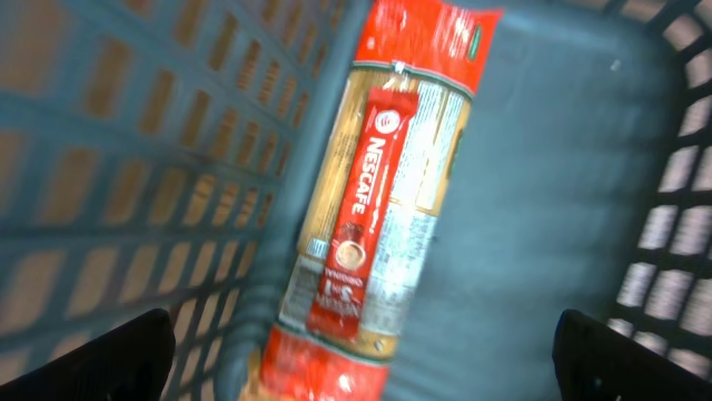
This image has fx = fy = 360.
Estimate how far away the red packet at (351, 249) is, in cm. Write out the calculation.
Real size ≈ 15.7 cm
Edge pixels: (329, 336), (394, 91)
Size in pixels = √((394 − 329)² + (336 − 91)²) = 253 px
Depth = focal length × real size ÷ size in pixels = 360 × 15.7 ÷ 253 = 22.3 cm
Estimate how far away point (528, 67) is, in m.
0.246
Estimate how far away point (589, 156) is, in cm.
24.1
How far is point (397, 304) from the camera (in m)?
0.225
